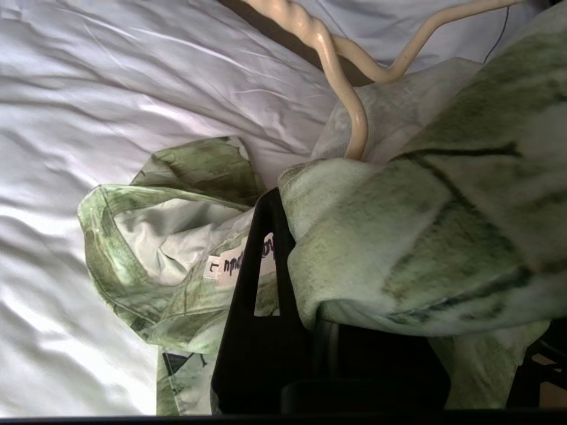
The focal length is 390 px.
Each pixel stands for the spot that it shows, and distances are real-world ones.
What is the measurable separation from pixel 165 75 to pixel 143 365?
341 millimetres

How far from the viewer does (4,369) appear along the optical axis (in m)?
0.282

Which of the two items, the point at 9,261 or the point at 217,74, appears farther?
the point at 217,74

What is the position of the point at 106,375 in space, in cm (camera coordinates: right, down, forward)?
(-14.3, 13.1, 29.8)

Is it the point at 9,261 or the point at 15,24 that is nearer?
the point at 9,261

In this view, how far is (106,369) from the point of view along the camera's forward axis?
0.986 ft

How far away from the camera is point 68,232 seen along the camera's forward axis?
347 mm

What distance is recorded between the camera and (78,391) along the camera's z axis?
11.31 inches

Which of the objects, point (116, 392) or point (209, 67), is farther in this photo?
point (209, 67)

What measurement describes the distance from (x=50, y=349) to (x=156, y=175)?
180 millimetres

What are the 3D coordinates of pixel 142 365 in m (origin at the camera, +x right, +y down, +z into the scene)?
(-0.116, 0.125, 0.305)

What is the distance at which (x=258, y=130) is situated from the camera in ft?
1.560

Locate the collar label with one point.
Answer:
[234, 262]

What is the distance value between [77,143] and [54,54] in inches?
5.31

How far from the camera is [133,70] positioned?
0.460 metres

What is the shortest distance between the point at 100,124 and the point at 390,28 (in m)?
0.852

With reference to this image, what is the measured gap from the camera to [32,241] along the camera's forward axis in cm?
33.3

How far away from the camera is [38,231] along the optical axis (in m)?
0.338
